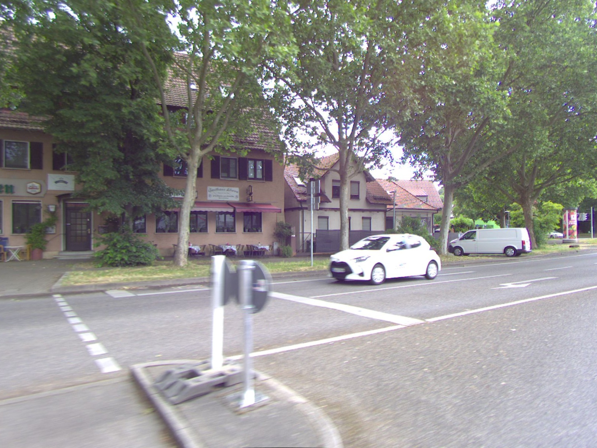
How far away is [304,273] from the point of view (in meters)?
13.9

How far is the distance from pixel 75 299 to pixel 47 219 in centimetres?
1288

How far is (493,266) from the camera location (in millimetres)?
16152

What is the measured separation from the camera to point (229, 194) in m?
22.8

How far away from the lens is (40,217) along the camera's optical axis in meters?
18.5

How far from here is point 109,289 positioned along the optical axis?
994cm

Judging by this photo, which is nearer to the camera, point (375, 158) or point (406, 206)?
point (375, 158)

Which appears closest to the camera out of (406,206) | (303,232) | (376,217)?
(303,232)

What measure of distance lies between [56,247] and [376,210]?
848 inches

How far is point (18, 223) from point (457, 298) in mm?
25040

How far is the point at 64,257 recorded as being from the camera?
18581 millimetres

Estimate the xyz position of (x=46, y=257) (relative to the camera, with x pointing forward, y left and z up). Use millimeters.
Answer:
(18566, 13099, -1656)

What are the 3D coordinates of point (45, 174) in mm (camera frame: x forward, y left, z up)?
(18592, 13129, 2469)

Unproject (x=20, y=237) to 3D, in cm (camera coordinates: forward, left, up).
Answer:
(1813, 1413, -66)

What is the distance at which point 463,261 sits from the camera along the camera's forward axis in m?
19.4

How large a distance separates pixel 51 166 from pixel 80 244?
13.8 ft

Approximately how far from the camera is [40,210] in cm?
1848

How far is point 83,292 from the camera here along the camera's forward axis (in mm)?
9324

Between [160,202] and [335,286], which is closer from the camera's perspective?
[335,286]

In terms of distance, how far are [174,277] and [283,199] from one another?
16666mm

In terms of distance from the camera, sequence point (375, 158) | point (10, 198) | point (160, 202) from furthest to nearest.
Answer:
point (375, 158) → point (10, 198) → point (160, 202)

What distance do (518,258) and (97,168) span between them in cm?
2167
